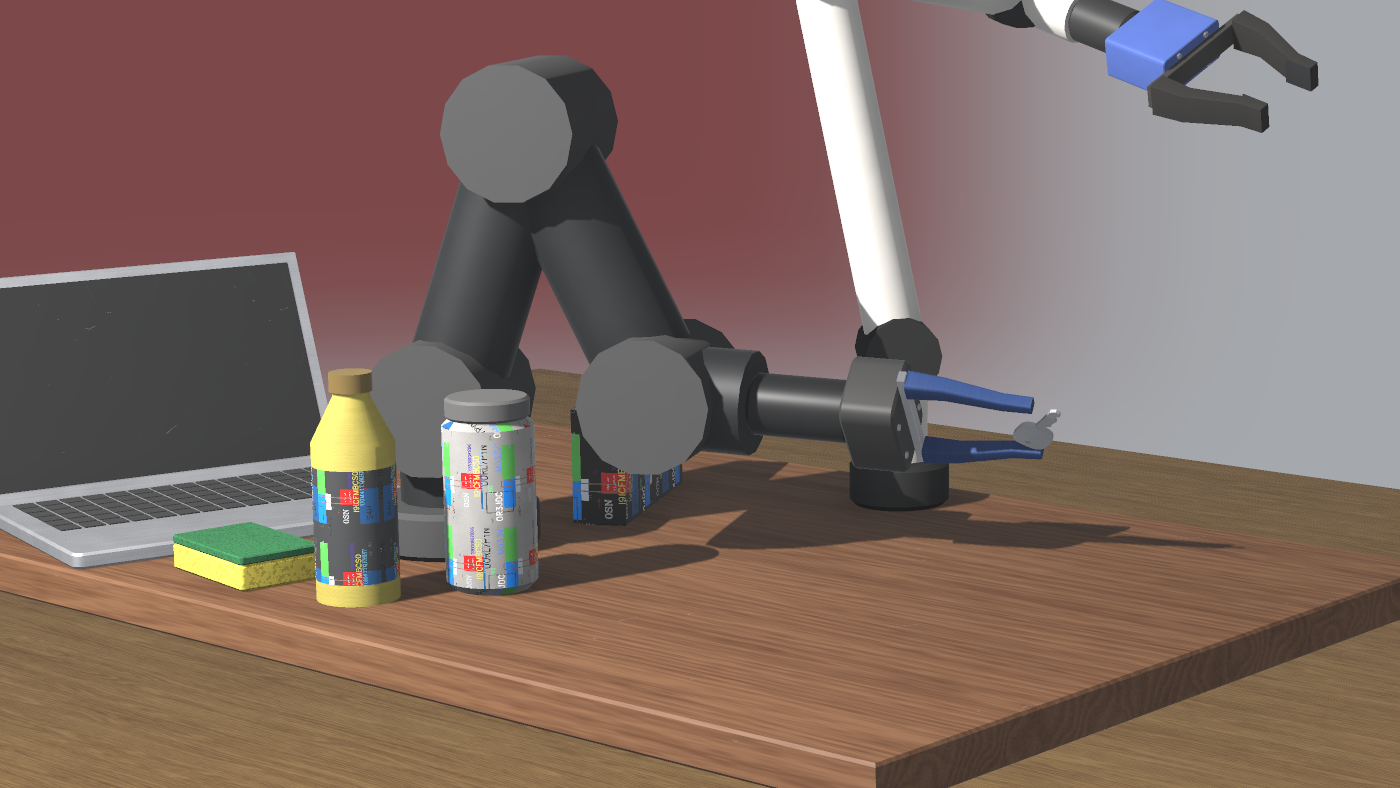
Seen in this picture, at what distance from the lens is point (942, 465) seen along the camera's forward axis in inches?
93.35

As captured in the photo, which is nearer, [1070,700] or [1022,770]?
[1070,700]

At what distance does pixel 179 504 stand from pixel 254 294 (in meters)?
0.238

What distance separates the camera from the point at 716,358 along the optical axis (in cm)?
219.3

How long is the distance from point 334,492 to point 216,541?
0.496 feet

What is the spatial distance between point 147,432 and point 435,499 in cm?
34.1

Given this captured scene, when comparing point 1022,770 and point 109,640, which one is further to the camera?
point 109,640

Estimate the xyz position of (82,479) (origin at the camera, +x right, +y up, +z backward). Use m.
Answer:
(-0.491, -0.068, -2.424)

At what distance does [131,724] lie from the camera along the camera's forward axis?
516.2 centimetres

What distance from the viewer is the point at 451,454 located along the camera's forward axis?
6.899ft

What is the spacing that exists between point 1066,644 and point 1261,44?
0.672 meters

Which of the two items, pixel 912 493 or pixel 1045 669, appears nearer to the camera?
pixel 1045 669

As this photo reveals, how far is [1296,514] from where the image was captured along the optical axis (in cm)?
661.5

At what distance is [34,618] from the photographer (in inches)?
232.67

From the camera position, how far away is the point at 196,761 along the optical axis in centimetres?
494.0

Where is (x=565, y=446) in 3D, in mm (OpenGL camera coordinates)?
(-117, -46, -2650)

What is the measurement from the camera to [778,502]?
2.402 metres
